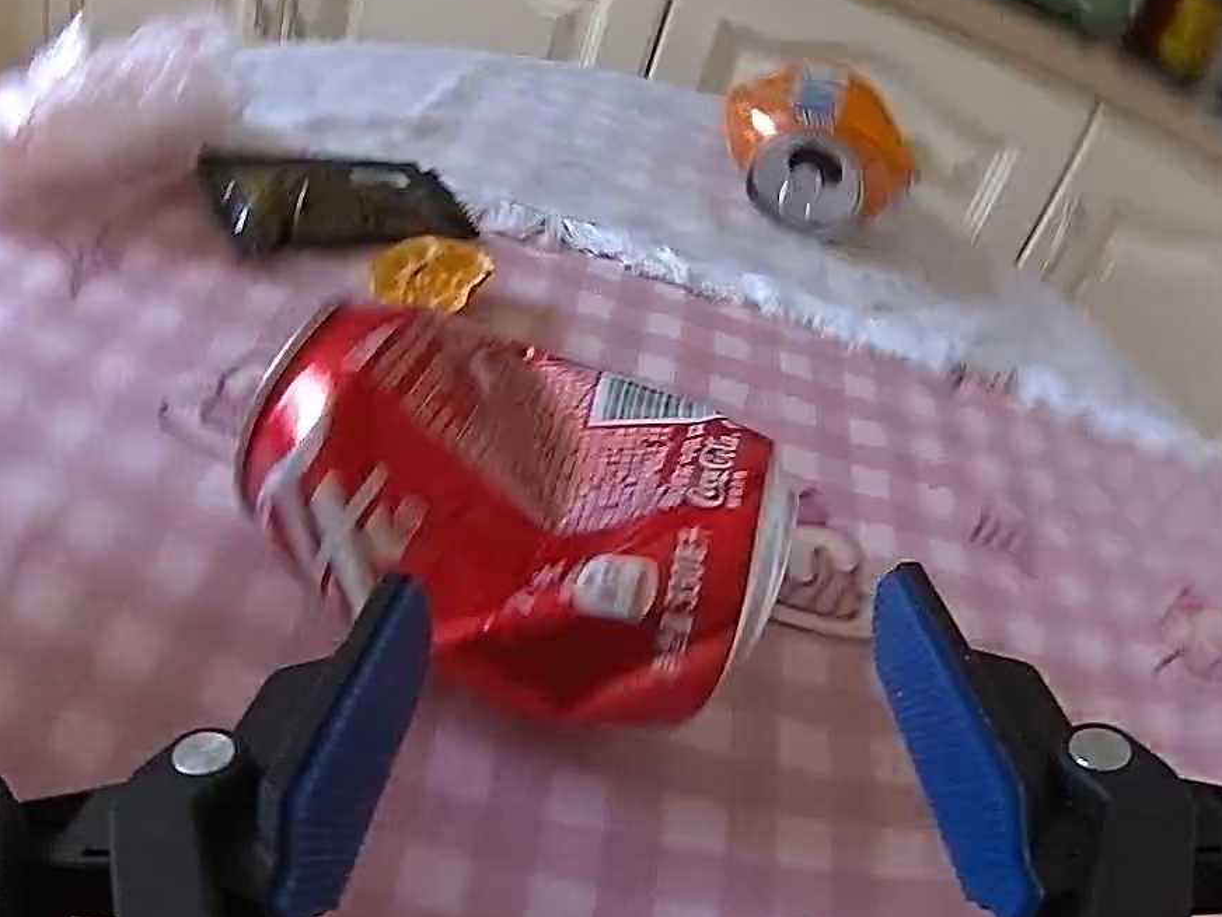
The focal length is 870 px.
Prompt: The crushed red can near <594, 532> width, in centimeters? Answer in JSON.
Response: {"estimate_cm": 6.7}

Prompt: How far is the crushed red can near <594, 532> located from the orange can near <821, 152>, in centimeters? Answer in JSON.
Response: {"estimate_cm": 25.0}

